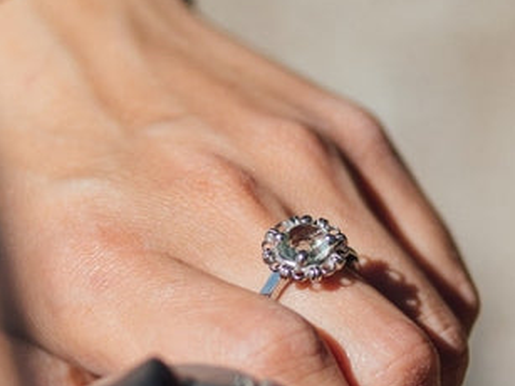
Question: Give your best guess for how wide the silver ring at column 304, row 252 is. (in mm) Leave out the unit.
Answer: 14

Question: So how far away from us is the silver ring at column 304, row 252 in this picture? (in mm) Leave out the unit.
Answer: 395

